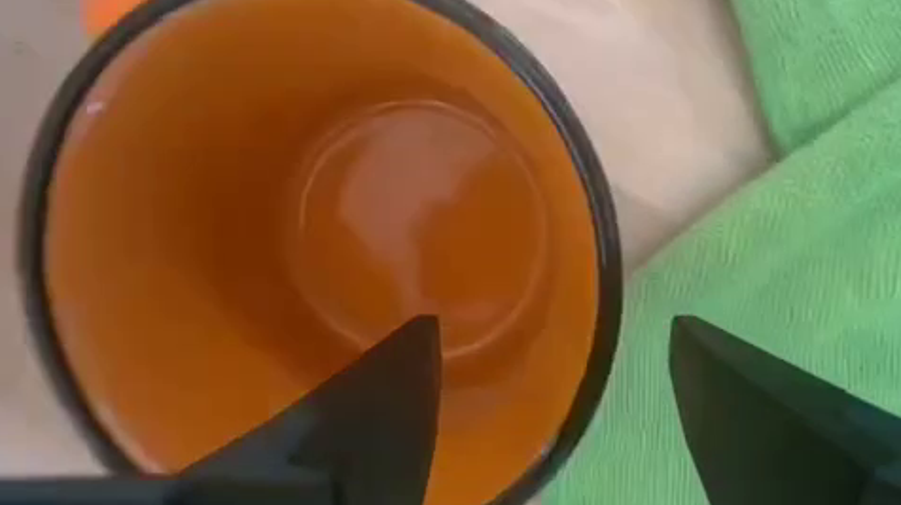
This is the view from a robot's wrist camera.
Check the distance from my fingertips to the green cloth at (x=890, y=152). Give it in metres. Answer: 0.133
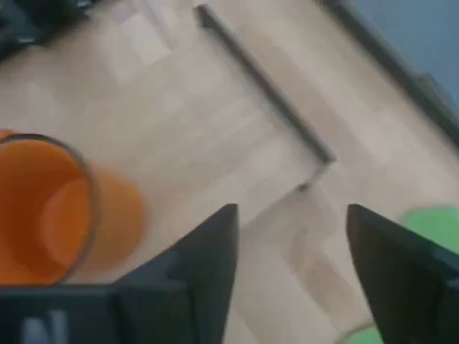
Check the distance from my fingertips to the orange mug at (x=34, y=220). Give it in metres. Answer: 0.260
